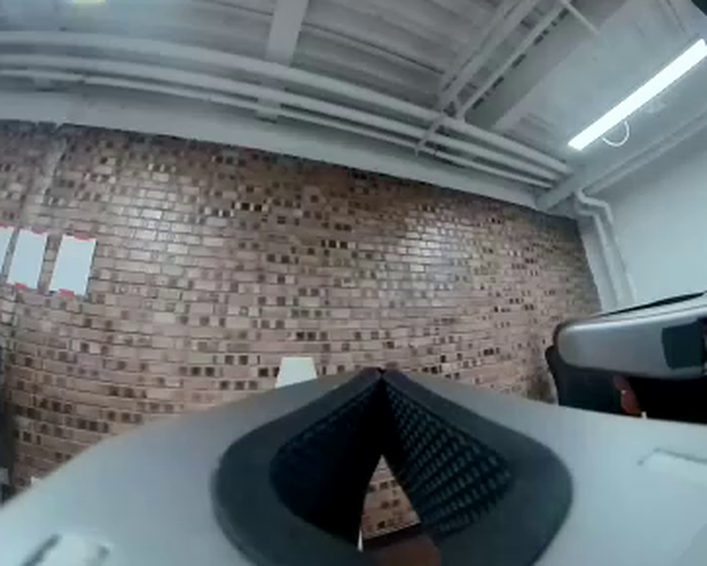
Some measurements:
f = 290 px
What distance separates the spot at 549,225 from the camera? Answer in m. 2.311 meters
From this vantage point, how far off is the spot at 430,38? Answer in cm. 134.4 centimeters
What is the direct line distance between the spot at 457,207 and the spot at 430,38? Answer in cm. 117.0 centimeters
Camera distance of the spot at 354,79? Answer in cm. 159.1 centimeters
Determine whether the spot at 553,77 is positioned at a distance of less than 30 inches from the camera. No
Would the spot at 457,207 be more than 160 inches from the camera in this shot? No
